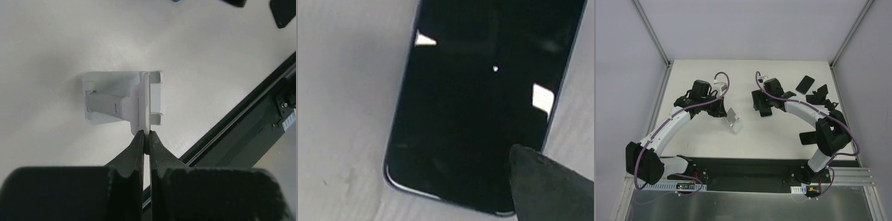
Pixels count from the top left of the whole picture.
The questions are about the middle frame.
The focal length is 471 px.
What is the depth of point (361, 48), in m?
0.228
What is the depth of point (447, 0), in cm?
21.2
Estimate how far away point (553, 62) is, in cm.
20.9
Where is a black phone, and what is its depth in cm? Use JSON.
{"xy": [496, 39], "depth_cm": 21.1}
